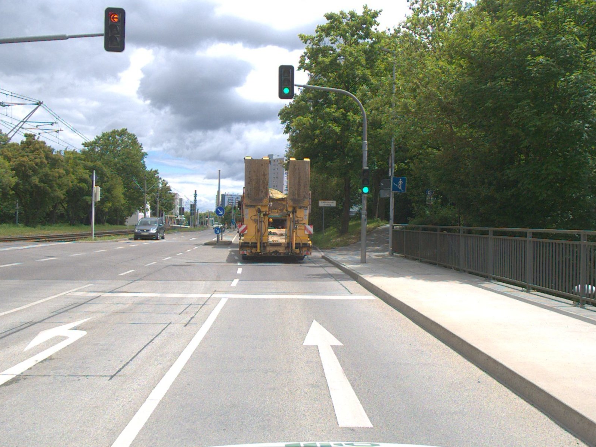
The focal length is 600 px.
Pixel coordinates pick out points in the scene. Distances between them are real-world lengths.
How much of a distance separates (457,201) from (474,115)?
13.7 feet

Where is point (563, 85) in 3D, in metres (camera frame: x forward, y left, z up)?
(14.41, -6.40, 3.16)

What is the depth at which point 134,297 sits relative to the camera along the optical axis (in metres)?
12.0

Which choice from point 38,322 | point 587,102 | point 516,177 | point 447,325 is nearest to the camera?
point 447,325

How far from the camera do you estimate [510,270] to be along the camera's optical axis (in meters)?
13.1

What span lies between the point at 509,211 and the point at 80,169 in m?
61.5

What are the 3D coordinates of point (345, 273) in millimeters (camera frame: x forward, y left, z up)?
(17495, -1385, -1379)

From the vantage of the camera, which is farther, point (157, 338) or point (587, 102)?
point (587, 102)

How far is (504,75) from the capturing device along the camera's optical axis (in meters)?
16.6

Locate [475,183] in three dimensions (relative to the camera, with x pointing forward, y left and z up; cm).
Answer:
(1878, -555, 119)

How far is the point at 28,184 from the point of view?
178ft

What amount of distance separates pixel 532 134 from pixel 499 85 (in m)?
1.55

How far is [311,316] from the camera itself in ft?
32.3

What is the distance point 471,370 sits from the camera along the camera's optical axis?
633 cm

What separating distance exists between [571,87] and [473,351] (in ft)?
33.2

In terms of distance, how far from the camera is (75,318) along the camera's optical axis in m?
9.42

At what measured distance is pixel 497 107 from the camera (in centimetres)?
1676

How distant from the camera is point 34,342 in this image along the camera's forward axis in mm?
7605

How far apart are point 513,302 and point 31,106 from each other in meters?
29.3

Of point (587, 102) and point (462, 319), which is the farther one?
point (587, 102)

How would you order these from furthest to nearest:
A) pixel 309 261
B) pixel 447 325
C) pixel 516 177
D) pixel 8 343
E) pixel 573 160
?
1. pixel 309 261
2. pixel 516 177
3. pixel 573 160
4. pixel 447 325
5. pixel 8 343

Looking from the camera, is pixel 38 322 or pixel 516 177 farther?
pixel 516 177

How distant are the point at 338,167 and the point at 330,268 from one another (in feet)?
48.4
